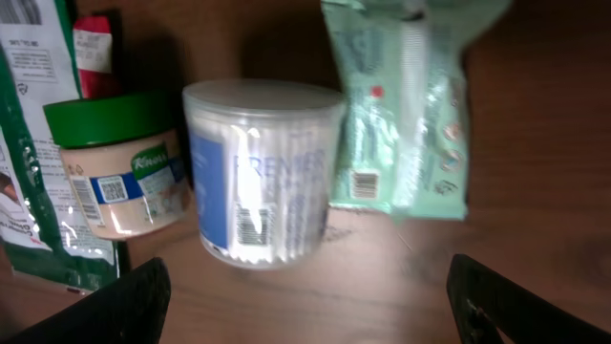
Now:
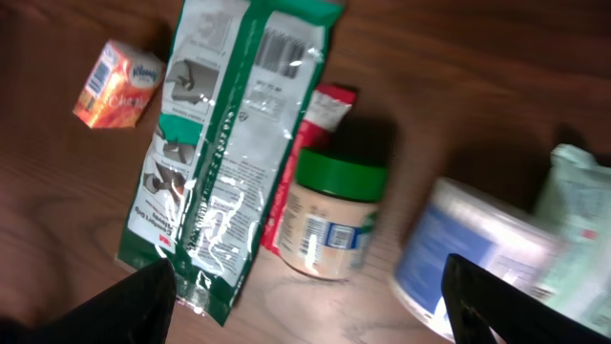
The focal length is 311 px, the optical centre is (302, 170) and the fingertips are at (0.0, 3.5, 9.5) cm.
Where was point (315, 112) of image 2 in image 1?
[80, 55]
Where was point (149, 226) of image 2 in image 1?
[14, 233]
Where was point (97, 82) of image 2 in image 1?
out of view
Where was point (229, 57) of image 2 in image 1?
out of view
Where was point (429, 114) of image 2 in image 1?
[197, 8]
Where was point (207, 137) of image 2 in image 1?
[1, 124]
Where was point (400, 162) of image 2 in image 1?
[196, 79]
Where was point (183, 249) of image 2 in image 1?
[54, 244]
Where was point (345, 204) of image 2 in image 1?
[97, 152]
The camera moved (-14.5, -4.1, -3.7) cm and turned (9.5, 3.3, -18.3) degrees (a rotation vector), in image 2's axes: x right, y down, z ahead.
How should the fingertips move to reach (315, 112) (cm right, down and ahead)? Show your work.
Match in image 1: (80, 55)
Lens distortion: small
Without the rotation = (80, 55) rotated by (-9.5, -3.3, 18.3) degrees = (106, 43)
Disparity in x = 106 - 315 = -209 px
Pixels from centre = 106 - 302 = -196 px
Depth = (focal length × move right - pixels from centre × move ahead) / disparity = (311 × (-14.5) - (-196) × (-3.7)) / (-209) = (-4509.5 - 725.2) / (-209) = -5234.7 / (-209) = 25.0 cm
Right of the camera = (x - centre x) × depth / focal length = (315 - 302) × 25.0 / 311 = 1.0 cm
Down from the camera = (y - centre y) × depth / focal length = (112 - 170) × 25.0 / 311 = -4.7 cm
Offset = (right, down, depth) - fingertips = (1.0, -4.7, 25.0) - (0.0, 3.5, 9.5) = (1.0, -8.2, 15.5) cm
Would closing now pinch that exact spot? no
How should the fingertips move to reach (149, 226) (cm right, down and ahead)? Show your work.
Match in image 1: (14, 233)
Lens distortion: small
Without the rotation = (14, 233) rotated by (-9.5, -3.3, 18.3) degrees = (-43, 187)
Disparity in x = -43 - 149 = -192 px
Pixels from centre = -43 - 302 = -345 px
Depth = (focal length × move right - pixels from centre × move ahead) / disparity = (311 × (-14.5) - (-345) × (-3.7)) / (-192) = (-4509.5 - 1276.5) / (-192) = -5786 / (-192) = 30.1 cm
Right of the camera ≈ -15.0 cm
Down from the camera ≈ 5.5 cm
Offset = (right, down, depth) - fingertips = (-15.0, 5.5, 30.1) - (0.0, 3.5, 9.5) = (-15.0, 2.0, 20.6) cm
Would closing now pinch that exact spot? no
